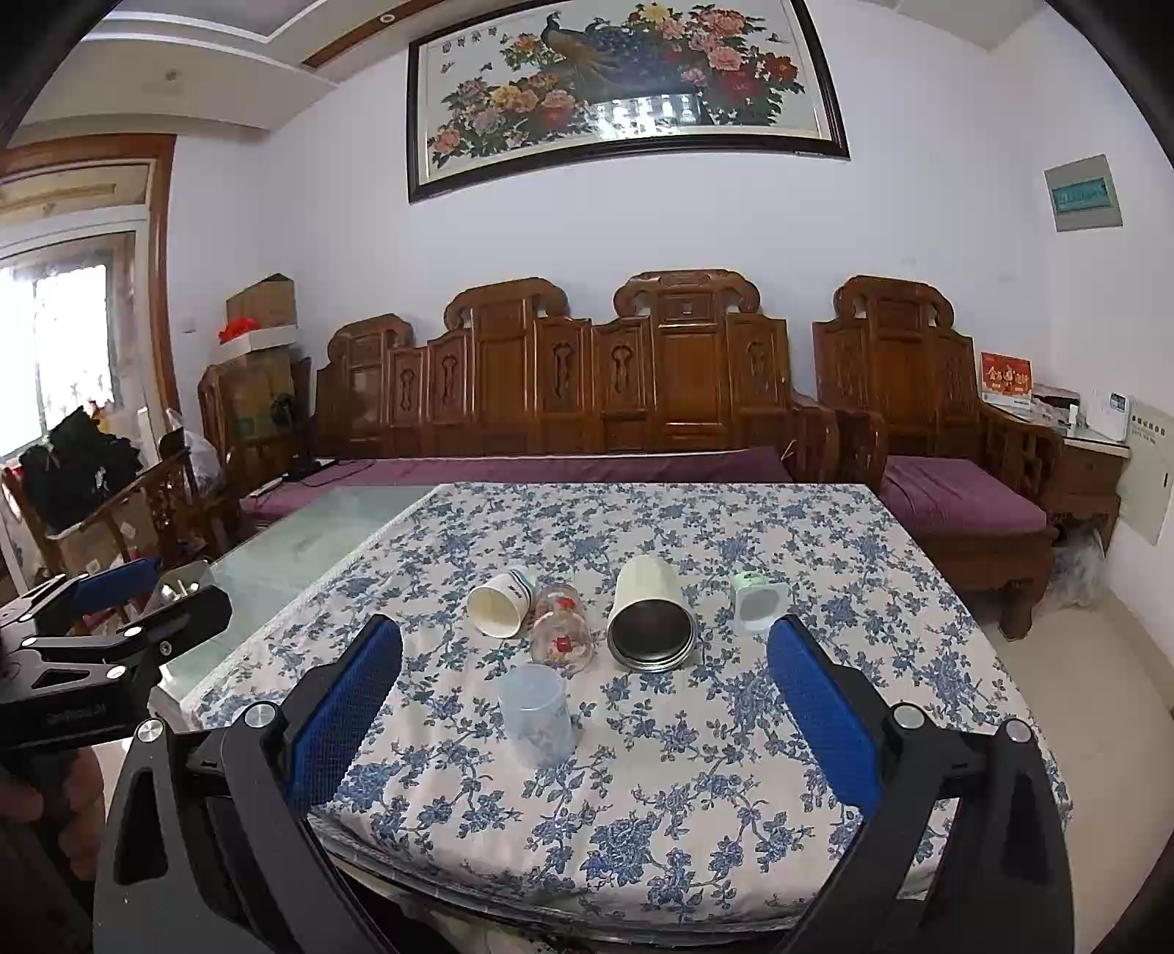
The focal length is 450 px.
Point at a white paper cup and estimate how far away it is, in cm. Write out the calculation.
Position in the image: (499, 604)
Edges: (489, 579), (520, 630)
Apparent size = √((520 − 489)² + (630 − 579)²) = 60 px
Real size ≈ 6.9 cm
Distance from the camera = focal length × real size ÷ apparent size = 450 × 6.9 ÷ 60 = 51.8 cm
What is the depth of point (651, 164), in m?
1.34
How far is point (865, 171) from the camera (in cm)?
111.6
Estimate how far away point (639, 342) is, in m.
1.54
